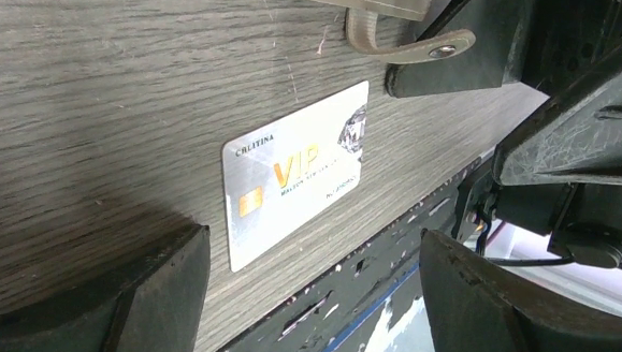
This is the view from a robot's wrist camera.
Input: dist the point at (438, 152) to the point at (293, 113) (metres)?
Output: 0.173m.
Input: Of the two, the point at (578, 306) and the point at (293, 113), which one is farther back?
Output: The point at (293, 113).
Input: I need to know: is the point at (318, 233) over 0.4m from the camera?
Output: No.
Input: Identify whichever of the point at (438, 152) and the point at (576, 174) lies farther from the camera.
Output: The point at (438, 152).
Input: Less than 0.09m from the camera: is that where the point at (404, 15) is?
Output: No.
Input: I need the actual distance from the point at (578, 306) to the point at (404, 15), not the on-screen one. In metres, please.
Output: 0.150m.
